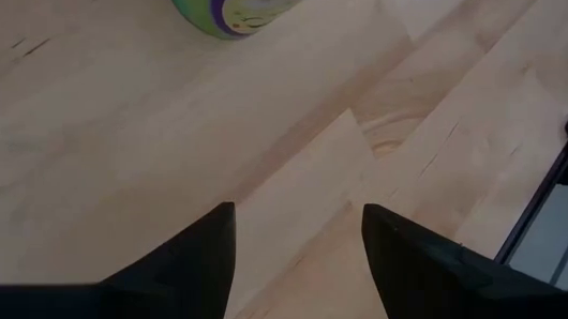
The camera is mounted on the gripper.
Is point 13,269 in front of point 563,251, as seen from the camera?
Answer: Yes
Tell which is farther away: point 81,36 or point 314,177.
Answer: Between point 314,177 and point 81,36, the one that lies farther from the camera is point 314,177.
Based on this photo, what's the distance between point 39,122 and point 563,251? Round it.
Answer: A straight line from point 39,122 to point 563,251 would be 115 inches long.
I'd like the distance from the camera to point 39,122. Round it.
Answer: The z-distance from the camera to point 39,122 is 5 inches.
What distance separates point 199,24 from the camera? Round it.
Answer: The depth of point 199,24 is 6 inches.
